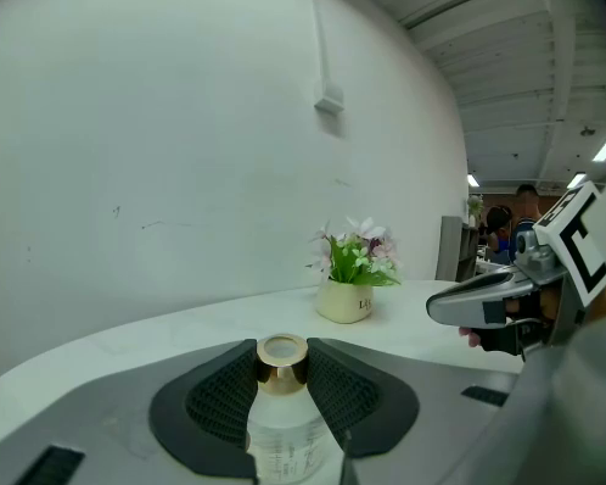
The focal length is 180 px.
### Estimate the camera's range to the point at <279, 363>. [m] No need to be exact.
0.08

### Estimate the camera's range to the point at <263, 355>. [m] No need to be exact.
0.09

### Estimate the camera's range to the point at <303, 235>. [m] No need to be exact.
0.49

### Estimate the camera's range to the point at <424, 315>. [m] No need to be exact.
0.36

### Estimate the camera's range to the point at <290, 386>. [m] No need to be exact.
0.09

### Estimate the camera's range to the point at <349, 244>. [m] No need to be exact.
0.30

